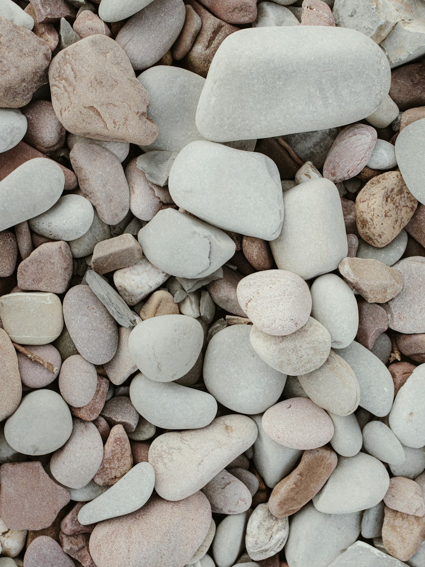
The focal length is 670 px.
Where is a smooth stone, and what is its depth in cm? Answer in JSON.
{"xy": [271, 73], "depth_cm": 52.7}
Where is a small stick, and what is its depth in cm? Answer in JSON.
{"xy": [35, 358], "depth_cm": 55.8}
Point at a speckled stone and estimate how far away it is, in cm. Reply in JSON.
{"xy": [298, 424], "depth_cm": 56.9}
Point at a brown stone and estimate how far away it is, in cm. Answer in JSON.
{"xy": [104, 93], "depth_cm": 53.4}
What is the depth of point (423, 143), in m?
0.573
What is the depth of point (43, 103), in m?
0.556
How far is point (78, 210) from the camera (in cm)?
55.3
